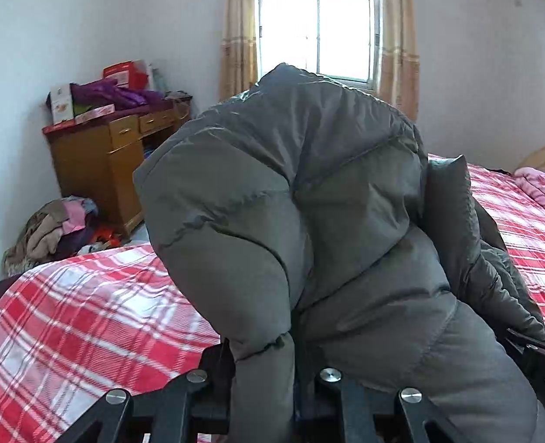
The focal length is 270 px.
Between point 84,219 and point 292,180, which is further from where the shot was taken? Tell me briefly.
Out of point 292,180 and point 84,219, the one further from the camera is point 84,219.

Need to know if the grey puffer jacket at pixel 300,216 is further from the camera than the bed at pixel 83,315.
no

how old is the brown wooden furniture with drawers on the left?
i can't tell its age from the photo.

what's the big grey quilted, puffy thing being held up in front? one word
jacket

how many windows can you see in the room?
there's one window.

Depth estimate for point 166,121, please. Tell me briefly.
From the lens, point 166,121 is about 1842 mm away.

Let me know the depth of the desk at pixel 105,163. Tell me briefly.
In this image, the depth of the desk at pixel 105,163 is roughly 1320 mm.

